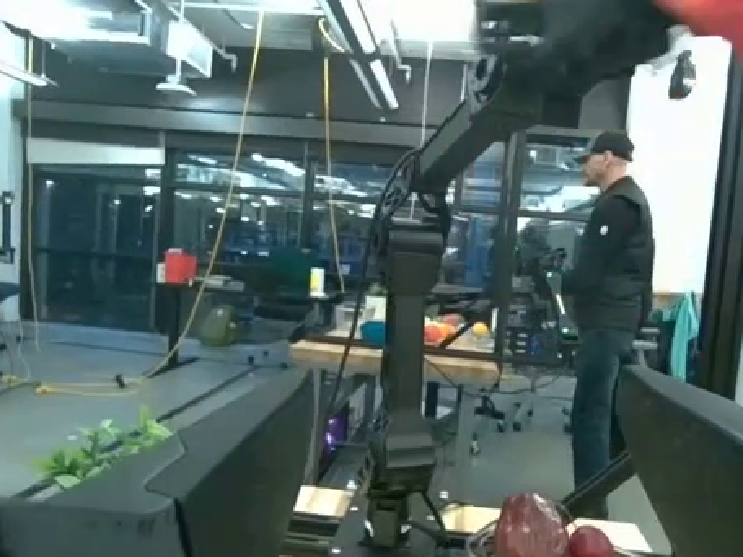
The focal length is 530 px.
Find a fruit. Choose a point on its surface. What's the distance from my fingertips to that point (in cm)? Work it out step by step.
Where the fingertips would meet: pixel (474, 388), depth ≈ 11.0 cm
Fruit: pixel (531, 554), depth ≈ 50.4 cm
Ahead = object depth - fingertip depth = 50.4 - 11.0 = 39.4 cm
Right of the fingertips ≈ 9.2 cm
Down from the fingertips ≈ 22.9 cm
Distance = √(ahead² + right² + down²) = √(39.4² + 9.2² + 22.9²) = 46.5 cm
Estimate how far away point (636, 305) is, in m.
2.017
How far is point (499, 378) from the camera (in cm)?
189.8
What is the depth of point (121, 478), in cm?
6.1
